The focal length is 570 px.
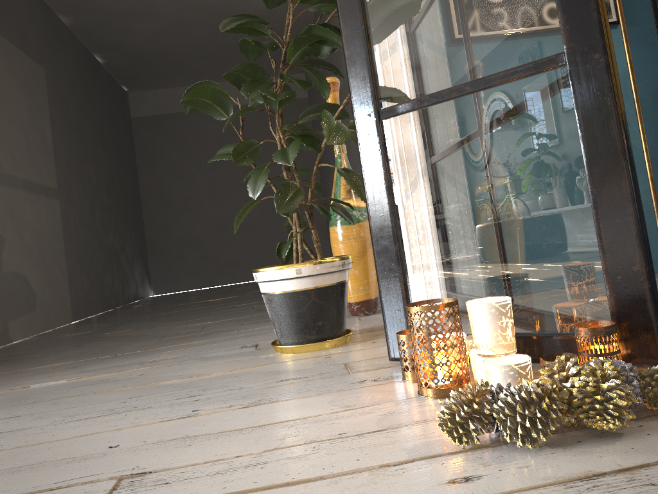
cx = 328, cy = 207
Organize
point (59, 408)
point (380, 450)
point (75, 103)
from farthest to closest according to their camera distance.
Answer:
point (75, 103)
point (59, 408)
point (380, 450)

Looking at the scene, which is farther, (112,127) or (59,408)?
(112,127)

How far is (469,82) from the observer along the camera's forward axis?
4.42ft

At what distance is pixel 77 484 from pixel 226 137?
305 inches

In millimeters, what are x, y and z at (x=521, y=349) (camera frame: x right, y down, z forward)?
(435, 320, 1286)

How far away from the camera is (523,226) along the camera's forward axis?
1.28 meters

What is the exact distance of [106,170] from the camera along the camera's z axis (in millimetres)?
6689

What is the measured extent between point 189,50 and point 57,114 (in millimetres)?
2257

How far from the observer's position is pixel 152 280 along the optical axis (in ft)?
26.9

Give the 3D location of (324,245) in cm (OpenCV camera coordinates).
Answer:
(-6, 56, 847)

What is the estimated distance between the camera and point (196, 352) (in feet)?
7.25

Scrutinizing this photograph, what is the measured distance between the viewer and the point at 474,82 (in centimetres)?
134

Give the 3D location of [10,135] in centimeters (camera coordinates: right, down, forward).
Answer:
(-236, -54, 422)

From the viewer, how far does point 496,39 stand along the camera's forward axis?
1.31 meters

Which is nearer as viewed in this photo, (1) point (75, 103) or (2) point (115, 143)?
(1) point (75, 103)

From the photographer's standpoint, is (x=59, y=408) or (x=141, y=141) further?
(x=141, y=141)

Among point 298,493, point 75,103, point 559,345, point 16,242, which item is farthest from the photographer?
point 75,103

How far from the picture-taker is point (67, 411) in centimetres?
152

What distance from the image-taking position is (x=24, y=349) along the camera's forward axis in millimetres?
3290

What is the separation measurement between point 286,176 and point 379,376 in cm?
87

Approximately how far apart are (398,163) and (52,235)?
4130mm

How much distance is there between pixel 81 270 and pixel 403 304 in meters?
4.63

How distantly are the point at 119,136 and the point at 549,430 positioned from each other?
751 cm
